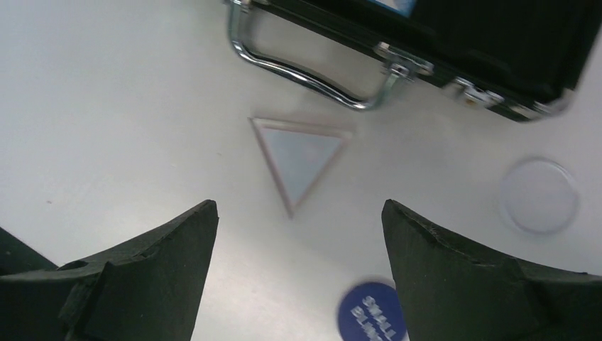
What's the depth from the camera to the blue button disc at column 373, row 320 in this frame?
19.9 centimeters
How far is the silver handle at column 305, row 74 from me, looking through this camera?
19.9 centimeters
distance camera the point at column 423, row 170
20.4 centimeters
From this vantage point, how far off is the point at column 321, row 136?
20.4 centimeters
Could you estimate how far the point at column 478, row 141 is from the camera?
20.5 centimeters
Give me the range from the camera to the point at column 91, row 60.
20.6 centimeters
